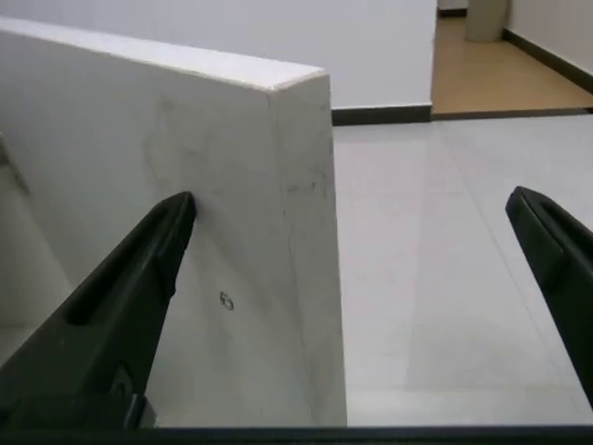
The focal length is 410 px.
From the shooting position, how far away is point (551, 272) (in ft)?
0.314

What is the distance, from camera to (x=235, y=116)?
0.323ft

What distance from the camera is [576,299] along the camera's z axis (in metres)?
0.088

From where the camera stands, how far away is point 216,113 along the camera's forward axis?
0.330ft

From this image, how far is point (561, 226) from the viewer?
0.099 meters

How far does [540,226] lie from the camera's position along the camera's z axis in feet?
0.335

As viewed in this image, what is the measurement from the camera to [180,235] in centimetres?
11.1

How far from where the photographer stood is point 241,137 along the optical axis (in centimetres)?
10.1
